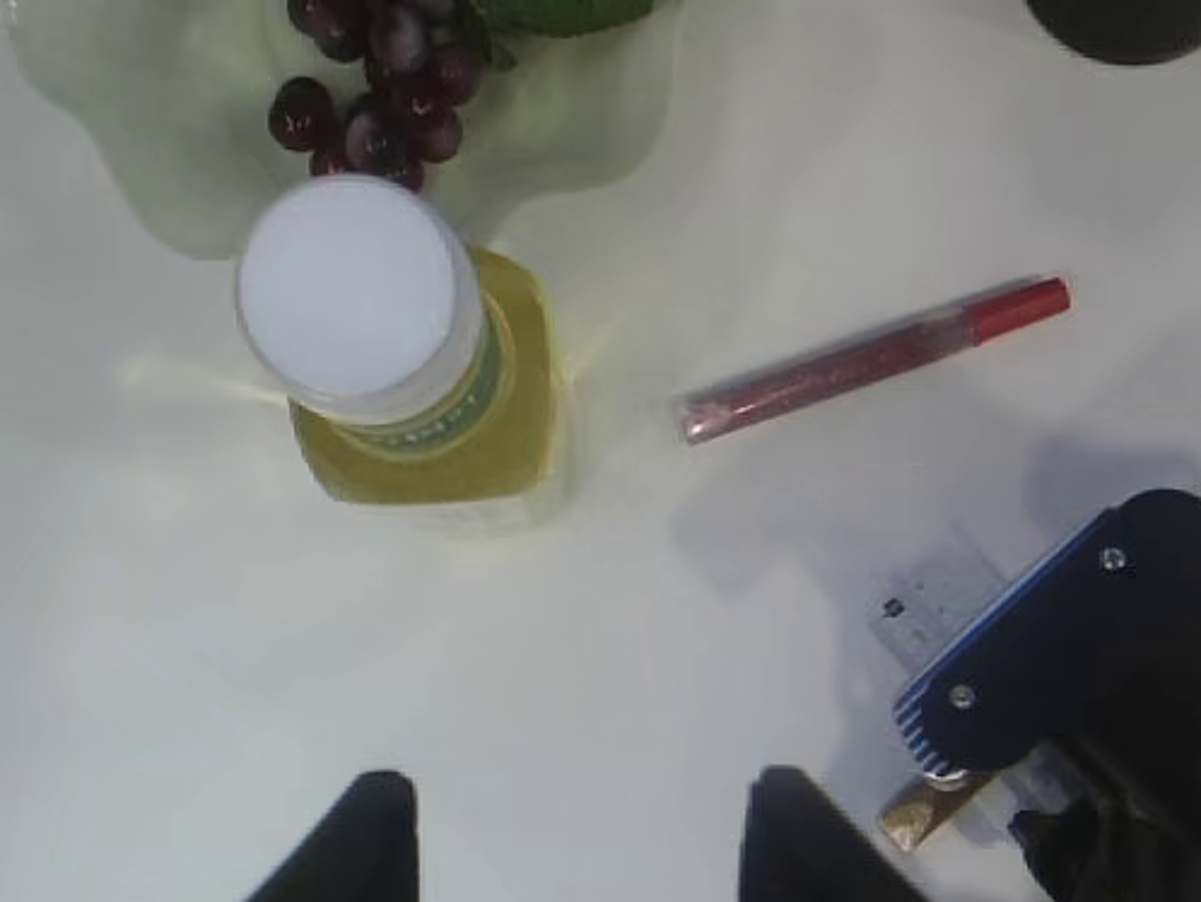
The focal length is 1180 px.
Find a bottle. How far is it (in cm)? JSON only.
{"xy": [389, 338], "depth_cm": 19.8}
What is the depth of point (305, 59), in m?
0.40
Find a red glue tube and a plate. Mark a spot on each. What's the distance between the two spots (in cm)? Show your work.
Red glue tube: pixel (871, 358), depth ≈ 38.9 cm
Plate: pixel (100, 121), depth ≈ 35.8 cm
Difference across the image ≈ 24.8 cm
Depth difference = 38.9 − 35.8 = 3.1 cm
Distance = √(difference across the image² + depth difference²) = √(24.8² + 3.1²) = 25.0 cm
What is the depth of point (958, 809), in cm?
38.1
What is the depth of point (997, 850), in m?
0.39
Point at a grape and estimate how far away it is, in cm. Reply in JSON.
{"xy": [377, 85], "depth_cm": 37.7}
